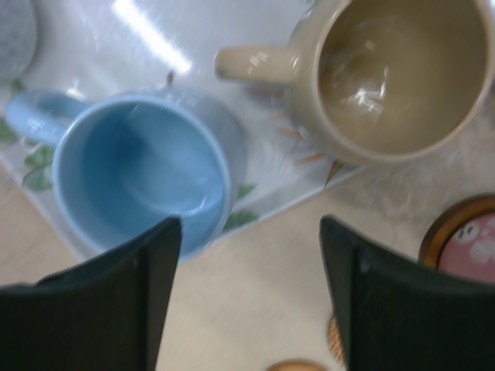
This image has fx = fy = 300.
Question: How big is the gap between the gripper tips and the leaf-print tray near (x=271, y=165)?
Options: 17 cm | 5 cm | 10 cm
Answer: 10 cm

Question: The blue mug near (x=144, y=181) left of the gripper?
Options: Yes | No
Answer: Yes

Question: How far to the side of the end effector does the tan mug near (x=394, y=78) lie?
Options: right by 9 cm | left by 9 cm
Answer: right by 9 cm

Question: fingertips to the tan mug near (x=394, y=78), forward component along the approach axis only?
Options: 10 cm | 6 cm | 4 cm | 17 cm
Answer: 10 cm

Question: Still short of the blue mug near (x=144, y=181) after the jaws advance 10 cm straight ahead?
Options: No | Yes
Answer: No

